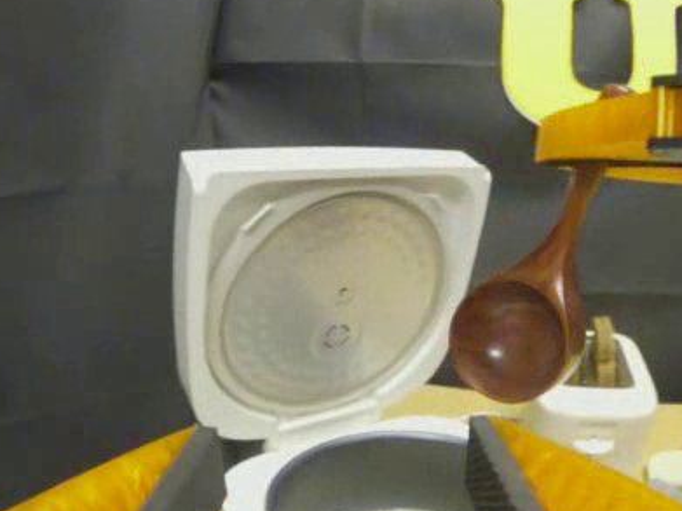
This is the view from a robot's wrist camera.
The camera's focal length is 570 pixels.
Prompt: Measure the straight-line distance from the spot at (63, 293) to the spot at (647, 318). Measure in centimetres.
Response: 94.3

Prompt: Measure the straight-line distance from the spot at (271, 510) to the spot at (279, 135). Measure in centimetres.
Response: 76.0

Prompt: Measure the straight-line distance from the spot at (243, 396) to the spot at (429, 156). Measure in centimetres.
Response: 25.0

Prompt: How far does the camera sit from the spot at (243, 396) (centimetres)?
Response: 41.0

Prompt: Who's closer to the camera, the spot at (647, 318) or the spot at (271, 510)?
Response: spot at (271, 510)

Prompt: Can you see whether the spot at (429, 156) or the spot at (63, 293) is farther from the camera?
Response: spot at (63, 293)

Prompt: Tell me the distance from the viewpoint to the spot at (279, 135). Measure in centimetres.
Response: 97.3

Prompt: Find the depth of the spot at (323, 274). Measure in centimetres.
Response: 39.7

